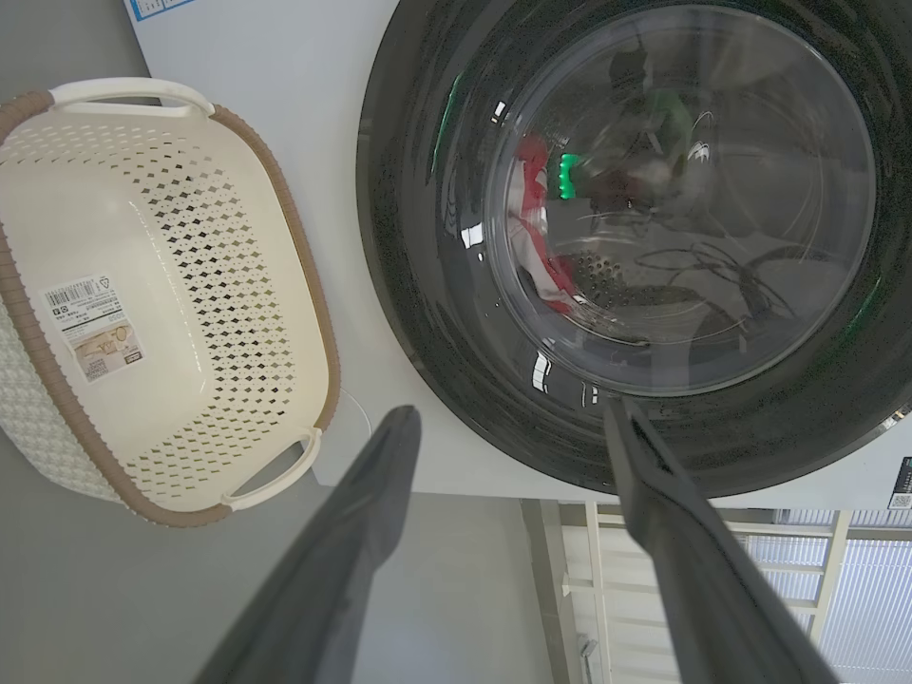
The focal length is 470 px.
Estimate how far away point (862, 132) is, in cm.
29.7
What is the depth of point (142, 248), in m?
0.39
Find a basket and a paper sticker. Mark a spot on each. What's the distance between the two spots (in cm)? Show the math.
Basket: at (119, 278), depth ≈ 37.2 cm
Paper sticker: at (97, 331), depth ≈ 35.5 cm
Difference in the image plane ≈ 4.3 cm
Depth difference = 37.2 − 35.5 = 1.7 cm
Distance = √(difference in the image plane² + depth difference²) = √(4.3² + 1.7²) = 4.6 cm
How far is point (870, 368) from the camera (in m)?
0.33
